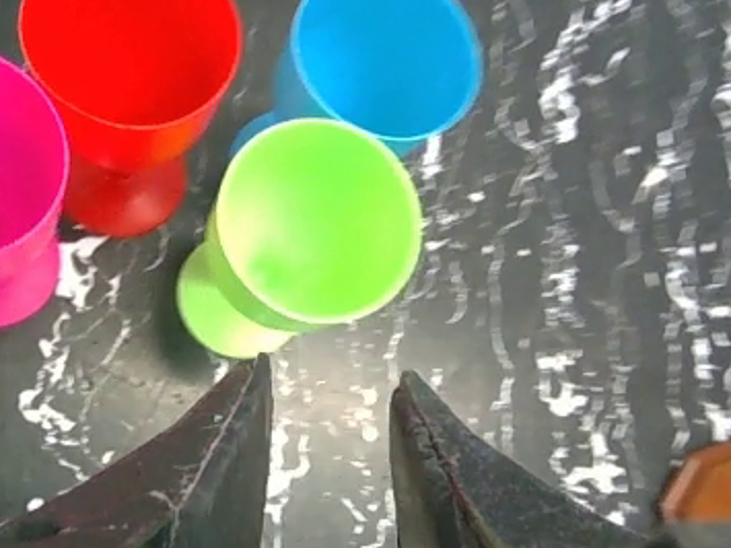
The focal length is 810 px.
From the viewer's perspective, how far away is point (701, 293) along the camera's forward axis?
58.4cm

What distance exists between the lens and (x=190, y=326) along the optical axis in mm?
455

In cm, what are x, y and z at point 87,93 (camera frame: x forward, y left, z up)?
(38.6, 13.4, 8.7)

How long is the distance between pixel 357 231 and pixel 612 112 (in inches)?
12.35

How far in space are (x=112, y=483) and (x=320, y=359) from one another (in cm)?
39.0

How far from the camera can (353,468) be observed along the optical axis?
47.2 cm

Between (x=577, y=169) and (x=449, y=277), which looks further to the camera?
(x=577, y=169)

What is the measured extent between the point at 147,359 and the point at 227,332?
0.05m

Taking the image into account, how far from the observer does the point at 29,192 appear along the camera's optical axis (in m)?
0.34

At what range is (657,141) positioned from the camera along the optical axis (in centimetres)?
60.1

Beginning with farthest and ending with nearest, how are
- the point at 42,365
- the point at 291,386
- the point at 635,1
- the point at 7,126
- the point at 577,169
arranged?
1. the point at 635,1
2. the point at 577,169
3. the point at 291,386
4. the point at 42,365
5. the point at 7,126

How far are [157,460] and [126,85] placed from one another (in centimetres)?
32.7

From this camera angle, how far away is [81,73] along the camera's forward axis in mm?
372

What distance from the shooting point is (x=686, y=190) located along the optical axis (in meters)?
0.60

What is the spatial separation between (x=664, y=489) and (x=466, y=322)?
177 millimetres

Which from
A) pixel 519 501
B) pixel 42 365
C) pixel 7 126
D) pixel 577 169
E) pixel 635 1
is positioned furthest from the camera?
pixel 635 1

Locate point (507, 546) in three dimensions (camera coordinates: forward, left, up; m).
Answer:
(0.069, -0.012, -0.023)

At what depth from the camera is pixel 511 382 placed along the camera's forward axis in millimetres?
518

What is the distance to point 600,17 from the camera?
0.61 metres

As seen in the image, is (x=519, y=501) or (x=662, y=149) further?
(x=662, y=149)

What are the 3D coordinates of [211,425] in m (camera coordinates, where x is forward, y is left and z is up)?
(0.111, 0.021, -0.021)

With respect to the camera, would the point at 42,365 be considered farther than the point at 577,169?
No

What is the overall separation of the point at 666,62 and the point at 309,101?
0.39m
